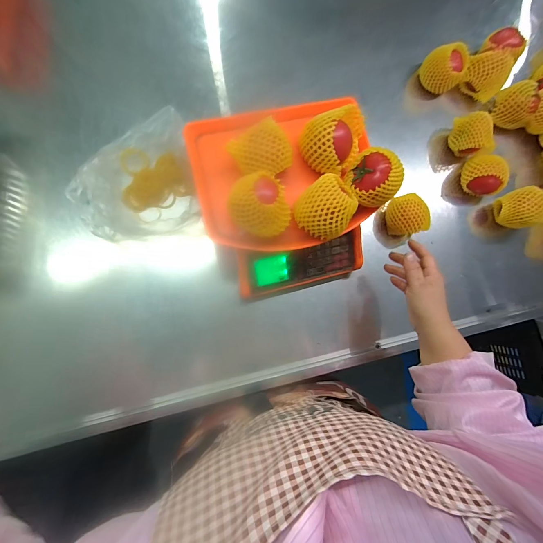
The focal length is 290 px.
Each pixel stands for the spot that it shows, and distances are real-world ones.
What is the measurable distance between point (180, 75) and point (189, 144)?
249 millimetres

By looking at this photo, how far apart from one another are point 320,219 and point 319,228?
0.014 meters

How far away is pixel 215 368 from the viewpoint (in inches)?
21.15

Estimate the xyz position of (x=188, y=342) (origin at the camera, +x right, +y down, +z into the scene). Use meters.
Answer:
(-0.148, 0.128, 0.517)

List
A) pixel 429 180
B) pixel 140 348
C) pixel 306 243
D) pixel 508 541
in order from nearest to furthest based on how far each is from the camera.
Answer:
pixel 508 541 < pixel 306 243 < pixel 140 348 < pixel 429 180

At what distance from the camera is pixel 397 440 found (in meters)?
0.233

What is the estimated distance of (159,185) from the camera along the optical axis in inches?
21.12

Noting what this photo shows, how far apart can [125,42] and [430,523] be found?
80.2 centimetres

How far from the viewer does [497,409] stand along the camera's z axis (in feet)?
1.123

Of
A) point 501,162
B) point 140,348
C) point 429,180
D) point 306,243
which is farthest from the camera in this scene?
point 429,180

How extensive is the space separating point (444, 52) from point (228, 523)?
31.06 inches

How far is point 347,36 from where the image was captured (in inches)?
24.53

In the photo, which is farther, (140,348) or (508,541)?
(140,348)

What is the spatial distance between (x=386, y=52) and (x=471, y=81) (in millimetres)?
187

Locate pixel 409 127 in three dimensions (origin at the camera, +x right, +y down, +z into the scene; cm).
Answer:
(29.2, -30.3, 60.9)

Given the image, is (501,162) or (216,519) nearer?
(216,519)

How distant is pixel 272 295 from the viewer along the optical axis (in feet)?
1.813

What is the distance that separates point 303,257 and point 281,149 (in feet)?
0.629

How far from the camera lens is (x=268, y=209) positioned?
376 millimetres

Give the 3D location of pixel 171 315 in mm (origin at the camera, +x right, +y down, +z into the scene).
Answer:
(-181, 79, 521)

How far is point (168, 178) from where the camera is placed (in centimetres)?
54.0

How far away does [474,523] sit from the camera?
17.9 cm
